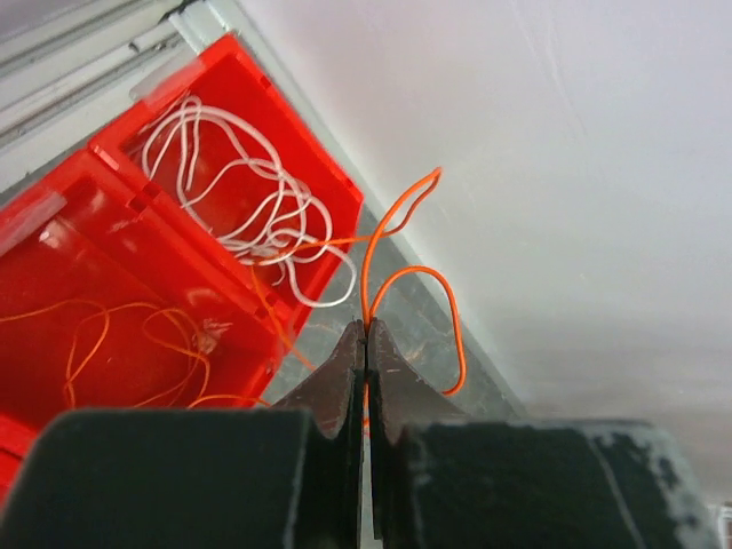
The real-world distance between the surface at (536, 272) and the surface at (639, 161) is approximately 15 cm.
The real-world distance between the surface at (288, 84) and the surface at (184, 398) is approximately 29 cm.
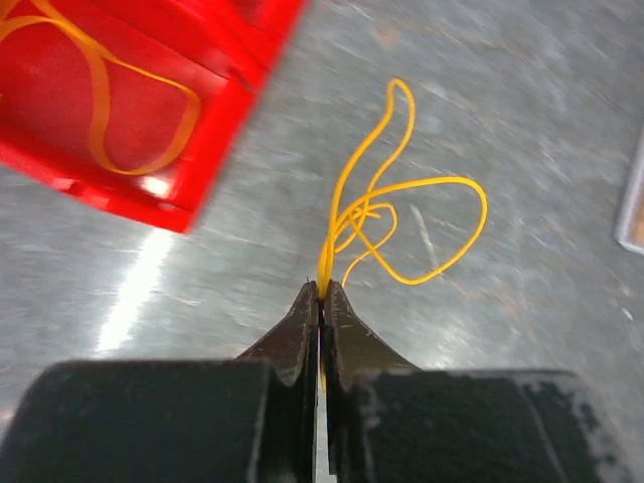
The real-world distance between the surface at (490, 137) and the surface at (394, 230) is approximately 12 cm.
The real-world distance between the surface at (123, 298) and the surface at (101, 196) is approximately 11 cm.
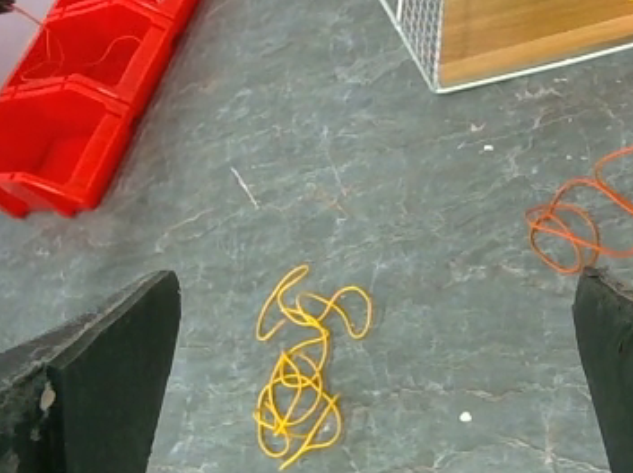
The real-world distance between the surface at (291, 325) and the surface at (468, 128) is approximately 20 cm.
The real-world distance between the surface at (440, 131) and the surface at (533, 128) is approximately 8 cm.
